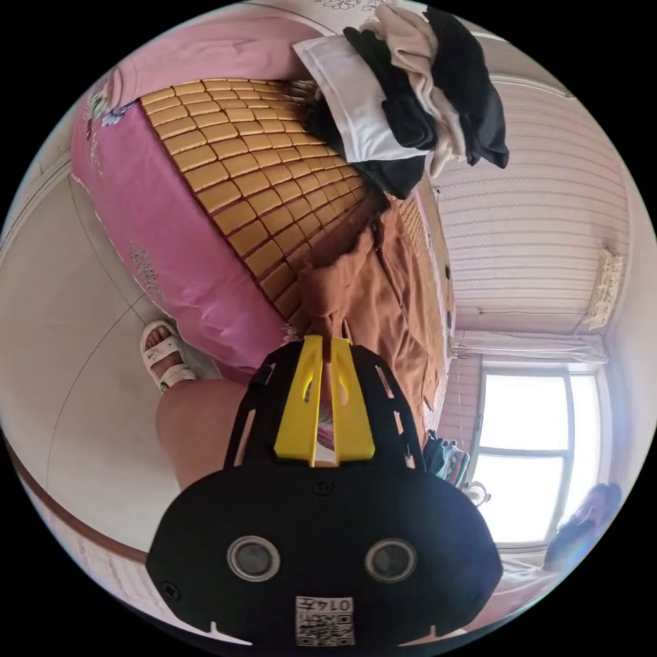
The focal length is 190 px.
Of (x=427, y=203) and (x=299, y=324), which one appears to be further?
(x=427, y=203)

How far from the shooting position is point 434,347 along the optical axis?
39.70 inches

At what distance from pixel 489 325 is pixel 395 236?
2846 mm

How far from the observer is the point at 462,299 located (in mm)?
2257

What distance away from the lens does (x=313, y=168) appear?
22.7cm

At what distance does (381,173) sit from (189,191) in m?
0.337

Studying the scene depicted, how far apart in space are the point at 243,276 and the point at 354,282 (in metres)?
0.160

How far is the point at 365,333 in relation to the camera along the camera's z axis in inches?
11.73

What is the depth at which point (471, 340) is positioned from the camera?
228.0 centimetres

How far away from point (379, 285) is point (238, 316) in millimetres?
258

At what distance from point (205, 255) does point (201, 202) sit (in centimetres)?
5.1

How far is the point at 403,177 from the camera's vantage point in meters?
0.293

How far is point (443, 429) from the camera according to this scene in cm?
192.7

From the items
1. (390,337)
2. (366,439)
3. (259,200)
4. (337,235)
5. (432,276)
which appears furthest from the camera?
(432,276)

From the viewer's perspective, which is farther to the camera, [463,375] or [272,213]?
[463,375]

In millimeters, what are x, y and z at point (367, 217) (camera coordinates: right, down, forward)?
(68, -219, 314)

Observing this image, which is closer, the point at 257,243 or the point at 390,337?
the point at 257,243

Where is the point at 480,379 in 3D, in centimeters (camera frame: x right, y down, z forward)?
(204.3, 58.9, 212.6)

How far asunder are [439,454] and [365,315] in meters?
1.142

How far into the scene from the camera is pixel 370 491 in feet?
0.147

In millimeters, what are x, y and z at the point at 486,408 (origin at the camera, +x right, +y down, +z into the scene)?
(2057, 958, 1940)

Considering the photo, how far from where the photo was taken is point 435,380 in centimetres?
106.6

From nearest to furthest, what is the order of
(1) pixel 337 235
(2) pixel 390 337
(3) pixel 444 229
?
(1) pixel 337 235
(2) pixel 390 337
(3) pixel 444 229
